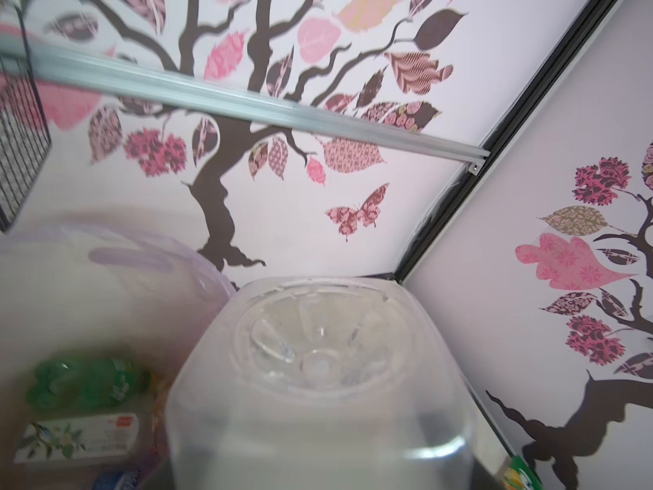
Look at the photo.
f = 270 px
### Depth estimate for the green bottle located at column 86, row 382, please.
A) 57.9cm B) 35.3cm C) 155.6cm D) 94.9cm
B

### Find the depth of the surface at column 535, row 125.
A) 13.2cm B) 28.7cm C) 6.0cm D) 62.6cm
D

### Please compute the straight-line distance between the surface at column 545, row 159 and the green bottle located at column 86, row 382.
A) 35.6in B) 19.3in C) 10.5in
A

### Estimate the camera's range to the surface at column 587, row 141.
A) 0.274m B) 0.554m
B

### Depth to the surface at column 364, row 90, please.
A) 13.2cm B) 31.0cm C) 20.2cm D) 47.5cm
D

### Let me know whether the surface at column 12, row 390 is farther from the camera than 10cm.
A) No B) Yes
B

